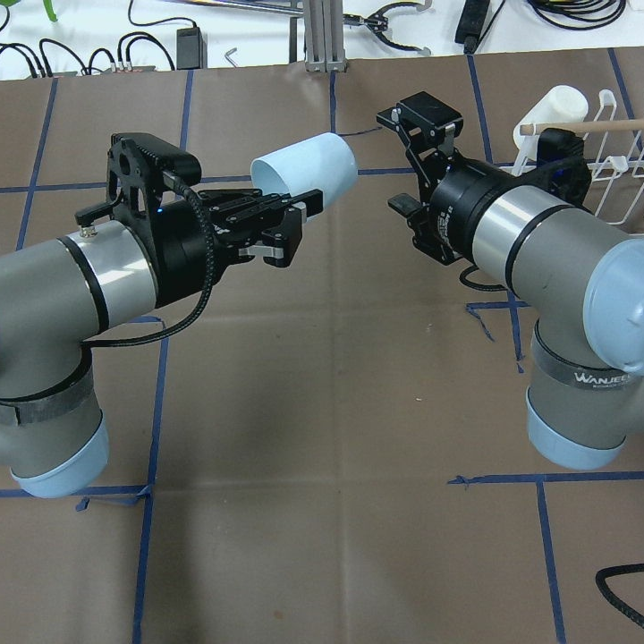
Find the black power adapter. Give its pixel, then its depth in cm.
(191, 43), 121.6 cm
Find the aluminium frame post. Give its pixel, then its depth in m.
(325, 52), 1.029 m
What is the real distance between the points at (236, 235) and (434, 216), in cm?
16.1
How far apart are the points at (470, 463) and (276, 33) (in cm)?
90.7
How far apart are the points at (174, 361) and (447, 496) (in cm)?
40.6
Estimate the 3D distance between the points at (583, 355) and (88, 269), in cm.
33.9
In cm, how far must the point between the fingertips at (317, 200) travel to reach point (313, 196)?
1.5
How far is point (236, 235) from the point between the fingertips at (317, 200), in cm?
11.2
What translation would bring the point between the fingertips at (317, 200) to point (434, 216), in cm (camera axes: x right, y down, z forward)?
9.6, 2.6, -7.1
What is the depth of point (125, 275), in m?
0.443
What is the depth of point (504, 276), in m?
0.453
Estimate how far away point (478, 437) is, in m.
0.801
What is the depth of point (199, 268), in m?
0.478
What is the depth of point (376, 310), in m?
0.886
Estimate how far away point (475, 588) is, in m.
0.729
